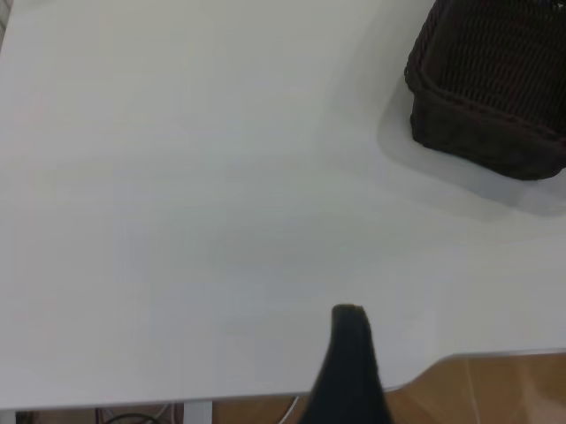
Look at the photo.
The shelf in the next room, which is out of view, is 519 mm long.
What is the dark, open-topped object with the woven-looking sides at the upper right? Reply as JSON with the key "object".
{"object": "basket"}

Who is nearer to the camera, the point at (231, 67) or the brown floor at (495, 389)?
point at (231, 67)

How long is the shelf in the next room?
The shelf in the next room is 519 mm long.

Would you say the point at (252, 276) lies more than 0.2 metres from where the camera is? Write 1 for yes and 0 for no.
1

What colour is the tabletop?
White

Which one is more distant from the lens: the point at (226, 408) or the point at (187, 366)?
point at (226, 408)

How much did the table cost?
Can't tell from the photo

